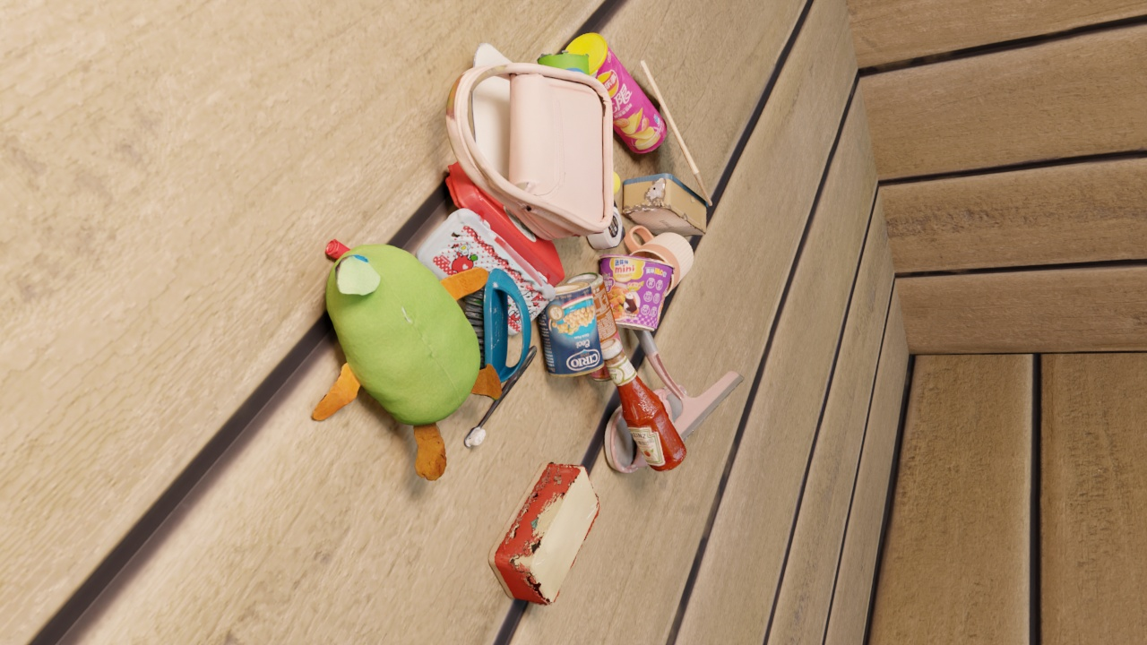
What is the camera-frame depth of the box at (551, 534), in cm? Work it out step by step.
Edge pixels: (579, 465), (513, 599)
True size parallel to the image plane ≈ 18.4 cm
Apparent size = √((579 − 513)² + (599 − 465)²) = 149 px
Focal length ≈ 820 px
Depth = focal length × true size ÷ apparent size = 820 × 18.4 ÷ 149 = 101.3 cm
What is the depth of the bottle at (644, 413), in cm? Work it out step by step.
Edge pixels: (617, 338), (620, 472)
True size parallel to the image plane ≈ 18.6 cm
Apparent size = √((620 − 617)² + (472 − 338)²) = 134 px
Depth = focal length × true size ÷ apparent size = 820 × 18.6 ÷ 134 = 113.8 cm
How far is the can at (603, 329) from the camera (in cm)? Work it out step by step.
Edge pixels: (578, 274), (608, 378)
True size parallel to the image plane ≈ 15.0 cm
Apparent size = √((608 − 578)² + (378 − 274)²) = 108 px
Depth = focal length × true size ÷ apparent size = 820 × 15.0 ÷ 108 = 113.9 cm
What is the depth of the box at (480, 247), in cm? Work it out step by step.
Edge pixels: (445, 179), (563, 279)
True size parallel to the image plane ≈ 17.9 cm
Apparent size = √((563 − 445)² + (279 − 179)²) = 155 px
Depth = focal length × true size ÷ apparent size = 820 × 17.9 ÷ 155 = 94.7 cm
